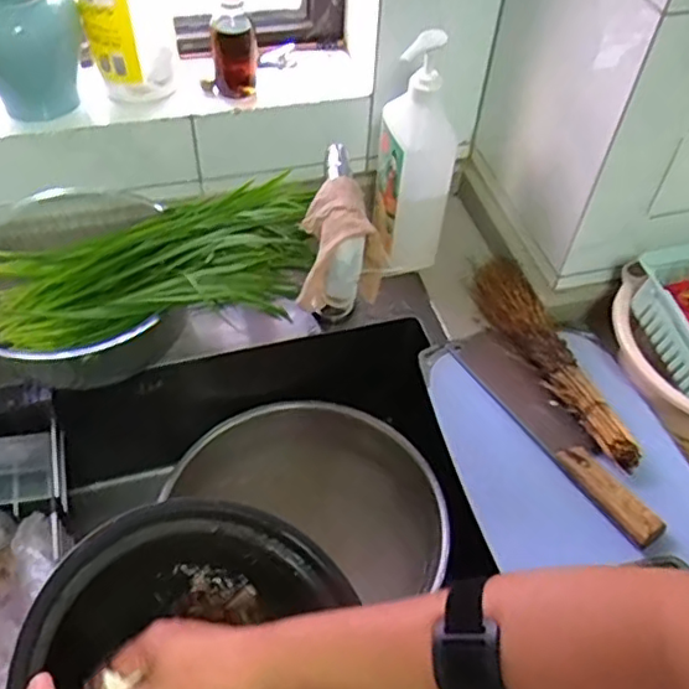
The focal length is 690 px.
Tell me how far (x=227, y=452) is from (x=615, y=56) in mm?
671

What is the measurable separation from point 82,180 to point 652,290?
64.6cm

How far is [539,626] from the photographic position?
35.0 centimetres

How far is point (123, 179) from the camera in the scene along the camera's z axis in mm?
838

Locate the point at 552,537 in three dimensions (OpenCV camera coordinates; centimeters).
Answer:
(18.8, 17.5, 62.7)

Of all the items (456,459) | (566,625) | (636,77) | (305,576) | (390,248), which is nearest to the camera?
(566,625)

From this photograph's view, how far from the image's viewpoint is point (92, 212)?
0.840 m

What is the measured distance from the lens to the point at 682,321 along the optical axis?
0.688 metres

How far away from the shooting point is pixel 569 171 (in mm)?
746

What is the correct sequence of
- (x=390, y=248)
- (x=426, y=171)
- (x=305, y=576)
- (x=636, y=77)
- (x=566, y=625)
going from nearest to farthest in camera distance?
1. (x=566, y=625)
2. (x=305, y=576)
3. (x=636, y=77)
4. (x=426, y=171)
5. (x=390, y=248)

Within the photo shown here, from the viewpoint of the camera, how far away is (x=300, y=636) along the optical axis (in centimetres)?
39.6

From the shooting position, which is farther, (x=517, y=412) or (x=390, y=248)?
(x=390, y=248)

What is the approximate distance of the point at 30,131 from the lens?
0.790 m

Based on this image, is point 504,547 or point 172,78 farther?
point 172,78

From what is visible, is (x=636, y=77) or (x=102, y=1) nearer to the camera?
(x=636, y=77)

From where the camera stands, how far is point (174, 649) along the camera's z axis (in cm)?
41.5

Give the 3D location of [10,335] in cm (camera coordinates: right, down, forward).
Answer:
(-36.2, -1.0, 75.3)

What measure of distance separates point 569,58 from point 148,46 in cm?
45.7

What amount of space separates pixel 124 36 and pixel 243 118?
0.153 m

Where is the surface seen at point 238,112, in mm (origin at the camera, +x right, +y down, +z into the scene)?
(-124, -272, 810)

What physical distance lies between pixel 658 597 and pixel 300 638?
193 millimetres

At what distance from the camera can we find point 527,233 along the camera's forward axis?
83.7 centimetres

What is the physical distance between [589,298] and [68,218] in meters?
0.628
